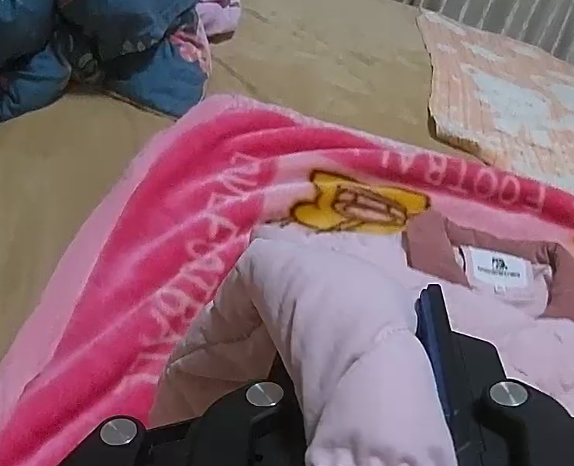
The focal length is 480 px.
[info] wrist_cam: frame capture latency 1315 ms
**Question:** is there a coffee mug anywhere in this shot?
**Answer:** no, there's no coffee mug in view.

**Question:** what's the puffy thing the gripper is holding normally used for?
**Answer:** wearing to keep warm

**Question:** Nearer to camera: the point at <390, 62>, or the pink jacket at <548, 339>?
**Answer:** the pink jacket at <548, 339>

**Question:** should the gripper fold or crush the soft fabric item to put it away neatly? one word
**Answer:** fold

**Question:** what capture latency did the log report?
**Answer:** 1315 ms

